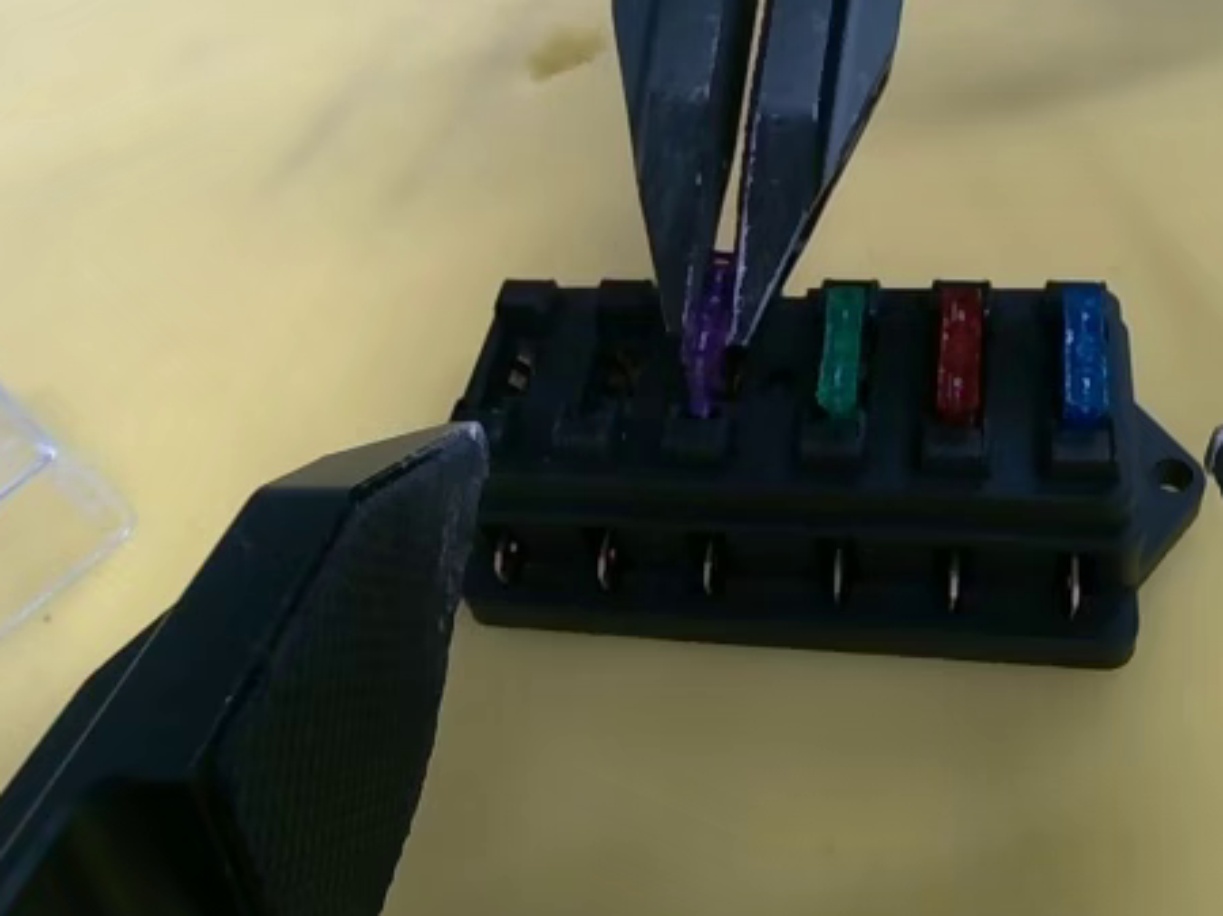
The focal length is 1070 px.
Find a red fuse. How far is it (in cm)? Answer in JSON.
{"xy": [960, 300], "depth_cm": 14.3}
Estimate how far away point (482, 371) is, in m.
0.153
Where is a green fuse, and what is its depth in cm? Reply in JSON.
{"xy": [846, 300], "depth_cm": 14.4}
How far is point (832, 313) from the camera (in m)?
0.144
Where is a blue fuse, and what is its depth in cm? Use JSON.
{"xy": [1083, 300], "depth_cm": 14.0}
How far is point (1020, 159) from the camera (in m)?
0.206
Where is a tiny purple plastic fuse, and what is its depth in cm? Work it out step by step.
Position in the image: (707, 327)
Endpoints: (698, 417), (713, 257)
Span in the image = sqrt((713 - 698)**2 + (417 - 257)**2) = 161 px
Physical span ~ 2.1 cm
Distance = focal length * physical span / span in the image = 1070 * 2.1 / 161 = 14.0 cm
